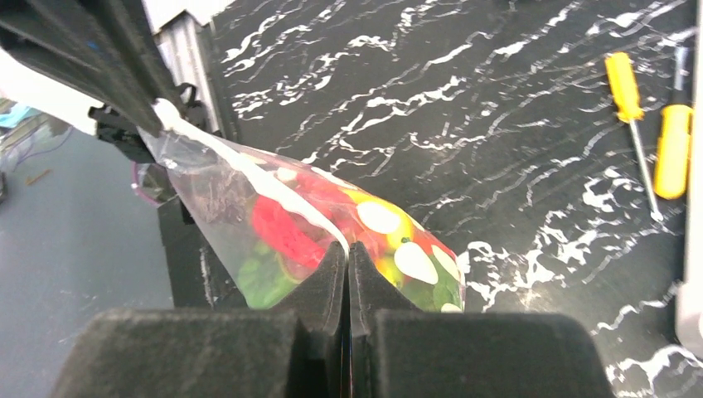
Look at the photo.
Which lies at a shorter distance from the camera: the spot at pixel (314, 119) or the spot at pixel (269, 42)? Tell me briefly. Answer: the spot at pixel (314, 119)
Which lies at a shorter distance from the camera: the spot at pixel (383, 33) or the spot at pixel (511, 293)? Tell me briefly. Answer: the spot at pixel (511, 293)
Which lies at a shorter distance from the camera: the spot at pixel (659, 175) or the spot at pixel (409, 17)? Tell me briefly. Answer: the spot at pixel (659, 175)
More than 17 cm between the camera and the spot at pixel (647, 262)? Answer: Yes.
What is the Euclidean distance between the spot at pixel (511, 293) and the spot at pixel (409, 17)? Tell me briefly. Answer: It comes to 36 cm.
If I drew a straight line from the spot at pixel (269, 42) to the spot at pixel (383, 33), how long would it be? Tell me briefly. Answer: About 19 cm, straight-line.
